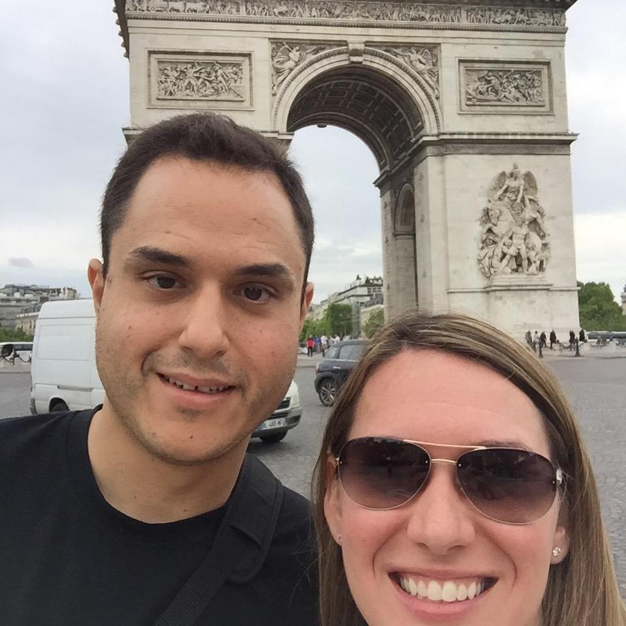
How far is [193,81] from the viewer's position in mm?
15633

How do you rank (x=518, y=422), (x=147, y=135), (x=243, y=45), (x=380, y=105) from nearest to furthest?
(x=518, y=422), (x=147, y=135), (x=243, y=45), (x=380, y=105)

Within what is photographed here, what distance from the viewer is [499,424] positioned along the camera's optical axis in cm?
102

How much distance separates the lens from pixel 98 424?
4.25 ft

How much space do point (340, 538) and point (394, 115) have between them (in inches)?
736

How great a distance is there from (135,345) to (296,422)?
618 centimetres

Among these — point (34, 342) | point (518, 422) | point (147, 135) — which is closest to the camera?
point (518, 422)

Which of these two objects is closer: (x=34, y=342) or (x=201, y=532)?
(x=201, y=532)

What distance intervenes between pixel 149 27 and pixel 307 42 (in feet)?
13.2

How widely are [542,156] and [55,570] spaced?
17.6 meters

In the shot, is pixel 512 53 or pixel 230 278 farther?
pixel 512 53

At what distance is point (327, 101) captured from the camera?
65.0ft

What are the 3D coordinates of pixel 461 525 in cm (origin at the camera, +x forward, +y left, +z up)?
(94, -23, -32)

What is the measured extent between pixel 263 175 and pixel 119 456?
0.62 meters

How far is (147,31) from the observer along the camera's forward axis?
1543 centimetres

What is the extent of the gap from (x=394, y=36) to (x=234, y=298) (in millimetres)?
17039

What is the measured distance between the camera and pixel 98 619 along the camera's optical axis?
3.45 feet

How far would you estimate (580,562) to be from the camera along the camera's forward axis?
1060 millimetres

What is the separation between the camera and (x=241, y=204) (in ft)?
3.81

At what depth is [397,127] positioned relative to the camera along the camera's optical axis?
61.9ft

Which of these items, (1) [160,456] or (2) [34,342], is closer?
(1) [160,456]

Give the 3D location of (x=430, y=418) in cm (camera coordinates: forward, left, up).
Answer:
(102, -19, -17)

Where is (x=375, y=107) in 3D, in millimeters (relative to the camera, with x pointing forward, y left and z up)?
(19281, -1942, 6397)
